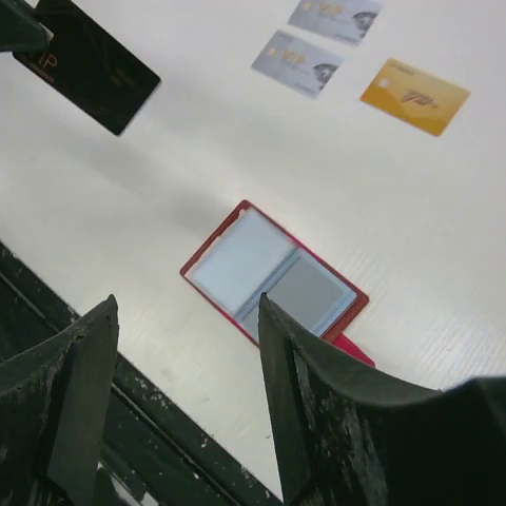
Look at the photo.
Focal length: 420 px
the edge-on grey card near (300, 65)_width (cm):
5.2
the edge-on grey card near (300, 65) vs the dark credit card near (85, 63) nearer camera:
dark credit card
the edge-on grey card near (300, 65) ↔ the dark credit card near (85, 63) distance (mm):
265
